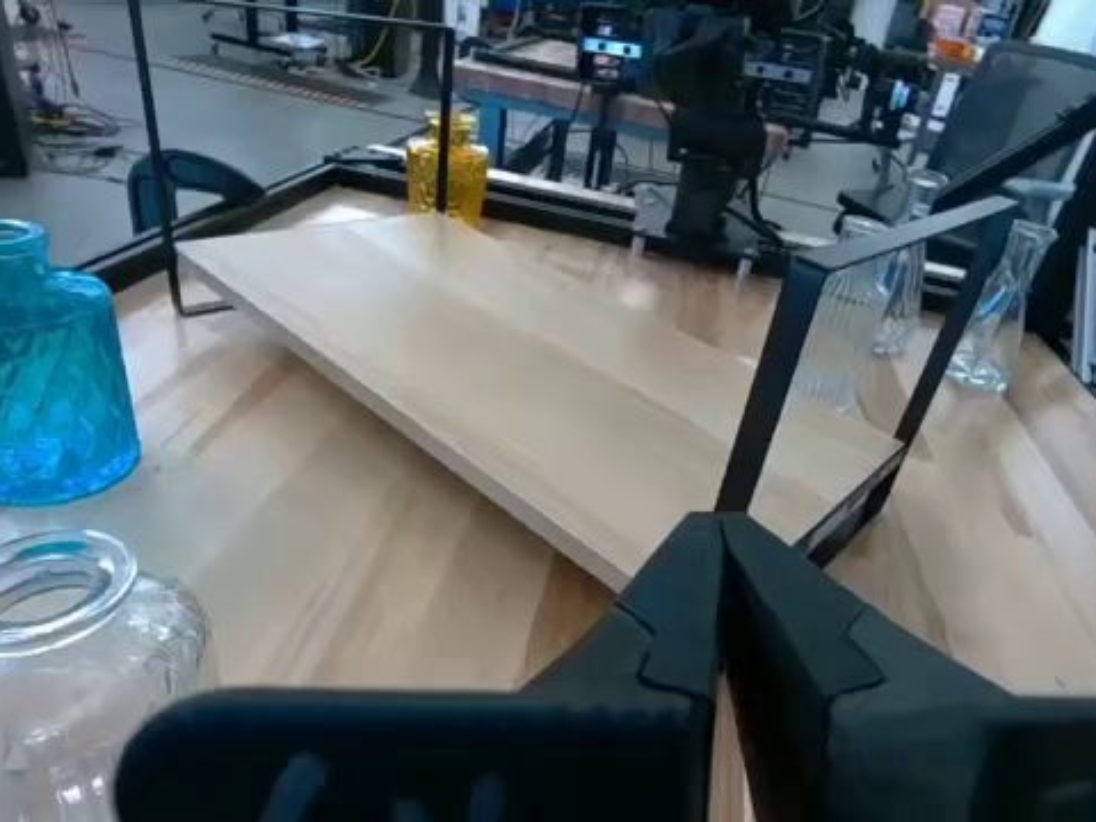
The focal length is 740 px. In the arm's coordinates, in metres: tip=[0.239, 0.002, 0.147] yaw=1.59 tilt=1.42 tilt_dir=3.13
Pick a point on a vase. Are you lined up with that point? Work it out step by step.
Vase: at (21, 334)
Going straight down, the gripper lands: below the picture
Offset right in the picture: about -0.242 m
Offset up in the picture: about 0.172 m
Picture right, in the arm's axes = (cos(yaw), sin(yaw)) = (cos(1.59), sin(1.59)) = (-0.019, 1.000)
Picture up, in the arm's axes = (-sin(yaw), cos(yaw)) = (-1.000, -0.019)
Move = offset right * picture right + offset up * picture up = -0.242 * (-0.019, 1.000) + 0.172 * (-1.000, -0.019) = (-0.167, -0.245) m
New position = tip + move = (0.239, 0.002) + (-0.167, -0.245) = (0.072, -0.243) m
Length of the move = sqrt((-0.167)^2 + (-0.245)^2) = 0.297 m
Lined up (within 0.02 m)? 0.297 >= 0.02, so no
